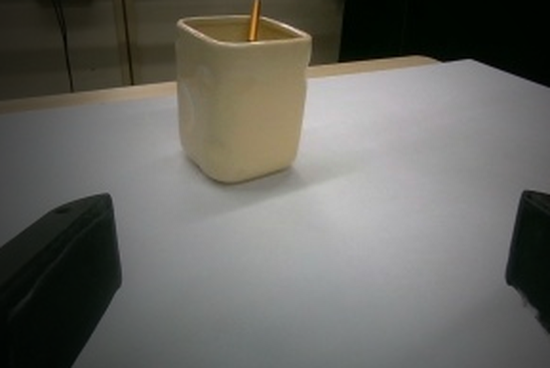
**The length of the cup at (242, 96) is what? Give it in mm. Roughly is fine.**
136

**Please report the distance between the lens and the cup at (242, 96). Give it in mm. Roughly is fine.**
281

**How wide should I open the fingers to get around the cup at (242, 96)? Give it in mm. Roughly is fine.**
95

